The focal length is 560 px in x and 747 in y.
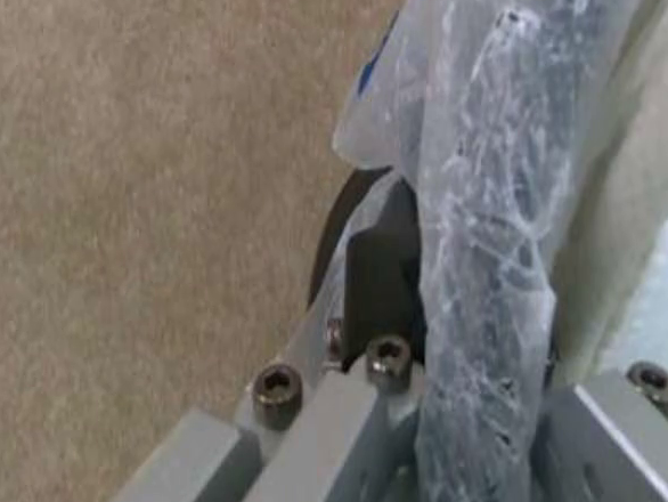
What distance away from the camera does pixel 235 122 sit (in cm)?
37.7

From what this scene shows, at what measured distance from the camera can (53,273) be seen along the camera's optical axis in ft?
1.156

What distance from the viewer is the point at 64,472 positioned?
0.333 meters

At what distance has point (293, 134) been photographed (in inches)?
14.91

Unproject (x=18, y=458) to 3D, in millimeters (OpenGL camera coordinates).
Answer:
(-180, -89, -332)

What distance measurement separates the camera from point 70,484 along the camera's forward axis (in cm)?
33.2

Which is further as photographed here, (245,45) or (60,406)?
(245,45)

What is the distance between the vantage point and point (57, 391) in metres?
0.340

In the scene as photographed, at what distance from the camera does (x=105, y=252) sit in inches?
14.04

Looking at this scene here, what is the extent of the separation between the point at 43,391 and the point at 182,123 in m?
0.148

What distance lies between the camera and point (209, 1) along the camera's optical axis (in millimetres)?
391

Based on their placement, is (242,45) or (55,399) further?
(242,45)

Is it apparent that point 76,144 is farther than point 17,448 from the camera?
Yes

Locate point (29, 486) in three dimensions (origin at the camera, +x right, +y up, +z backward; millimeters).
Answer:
(-173, -100, -330)

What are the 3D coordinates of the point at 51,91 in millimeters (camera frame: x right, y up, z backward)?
(-185, 79, -373)

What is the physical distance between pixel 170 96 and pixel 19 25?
4.21 inches

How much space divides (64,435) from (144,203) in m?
0.113

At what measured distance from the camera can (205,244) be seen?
362 mm

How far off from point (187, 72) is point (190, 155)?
45mm

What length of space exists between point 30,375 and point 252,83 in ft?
0.631

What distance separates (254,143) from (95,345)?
136 millimetres
